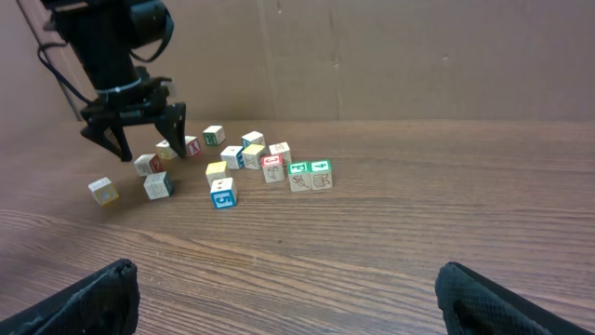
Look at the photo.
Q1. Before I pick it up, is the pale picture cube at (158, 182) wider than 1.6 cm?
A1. Yes

